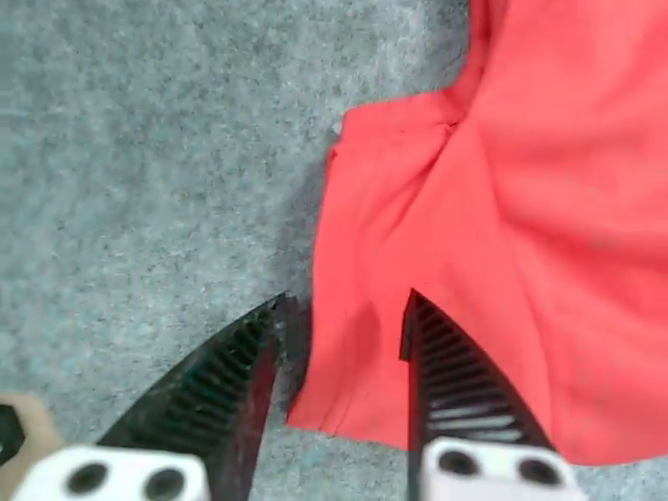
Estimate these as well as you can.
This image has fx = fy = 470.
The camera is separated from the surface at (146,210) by 0.15 m.
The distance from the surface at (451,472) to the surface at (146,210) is 0.11 m.
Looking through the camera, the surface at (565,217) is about 0.15 m away.
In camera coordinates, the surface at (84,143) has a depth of 0.14 m.
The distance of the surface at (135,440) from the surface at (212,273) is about 0.08 m.
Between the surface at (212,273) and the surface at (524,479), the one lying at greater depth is the surface at (212,273).
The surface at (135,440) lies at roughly 0.08 m from the camera.
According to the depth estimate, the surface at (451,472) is 0.08 m from the camera.
